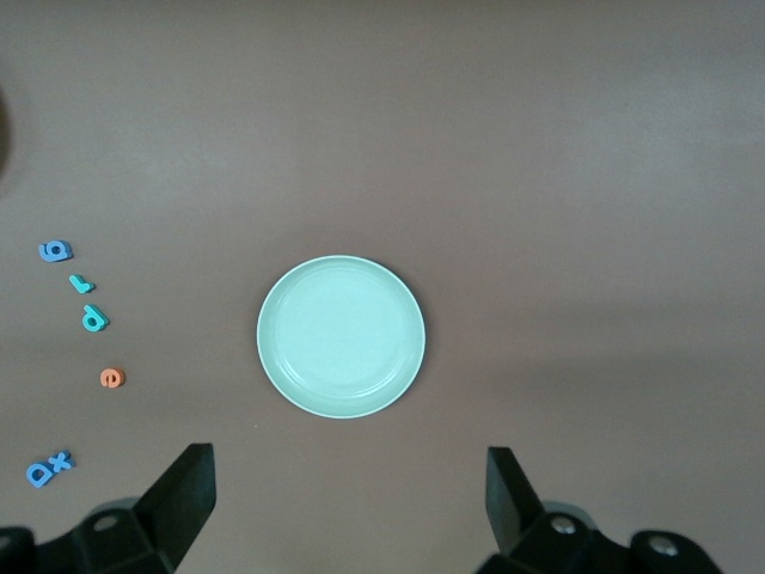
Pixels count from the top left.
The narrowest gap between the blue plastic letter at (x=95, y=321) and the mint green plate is 8 inches.
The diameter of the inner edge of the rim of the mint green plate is 7 inches.
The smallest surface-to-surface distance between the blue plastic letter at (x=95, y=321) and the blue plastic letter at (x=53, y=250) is 2 inches.
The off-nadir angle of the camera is 9°.
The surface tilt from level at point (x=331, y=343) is 1°.
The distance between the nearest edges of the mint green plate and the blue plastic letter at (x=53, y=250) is 10 inches.
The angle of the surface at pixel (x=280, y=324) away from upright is 69°.
